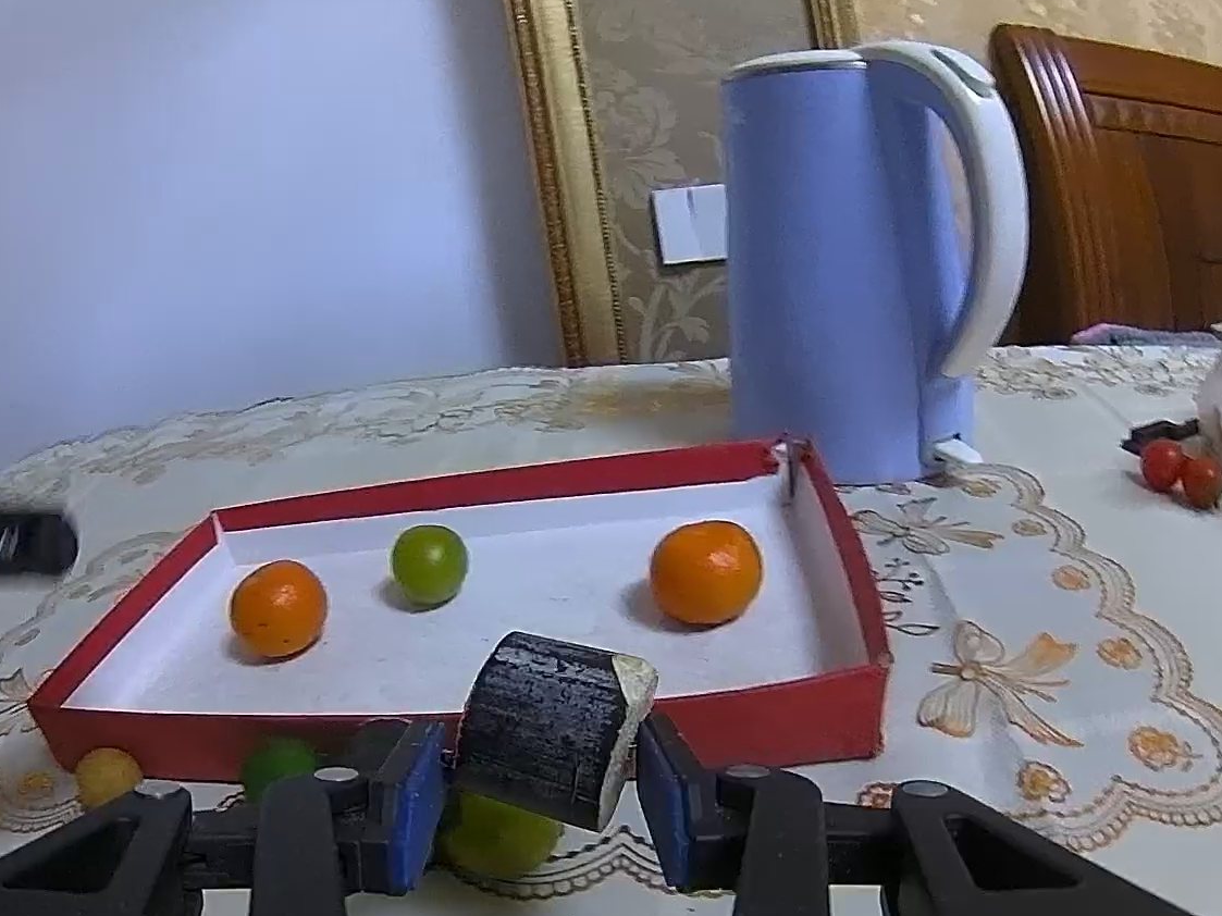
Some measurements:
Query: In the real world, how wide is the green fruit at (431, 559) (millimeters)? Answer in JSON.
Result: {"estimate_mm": 33}
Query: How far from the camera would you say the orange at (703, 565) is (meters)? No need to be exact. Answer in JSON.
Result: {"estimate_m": 0.30}
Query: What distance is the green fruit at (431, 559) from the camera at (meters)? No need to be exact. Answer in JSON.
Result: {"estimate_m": 0.35}
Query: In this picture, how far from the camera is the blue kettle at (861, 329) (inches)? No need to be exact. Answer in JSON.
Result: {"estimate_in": 15}
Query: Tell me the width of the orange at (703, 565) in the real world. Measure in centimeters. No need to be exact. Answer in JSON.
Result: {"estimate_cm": 4}
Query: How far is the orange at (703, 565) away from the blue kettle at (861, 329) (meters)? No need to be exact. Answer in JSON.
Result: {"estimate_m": 0.17}
